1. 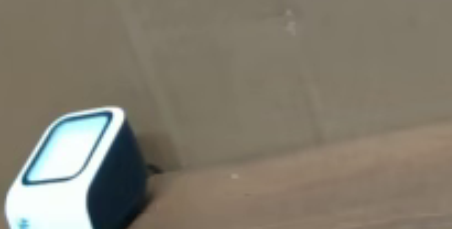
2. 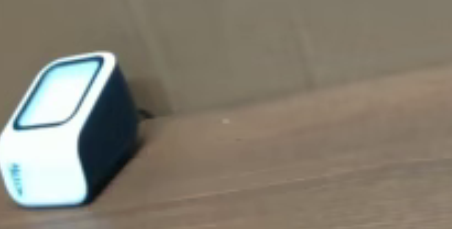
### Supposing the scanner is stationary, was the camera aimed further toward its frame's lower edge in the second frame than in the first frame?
yes

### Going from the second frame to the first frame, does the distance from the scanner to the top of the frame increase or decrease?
increase

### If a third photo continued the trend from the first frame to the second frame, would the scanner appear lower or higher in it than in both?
higher

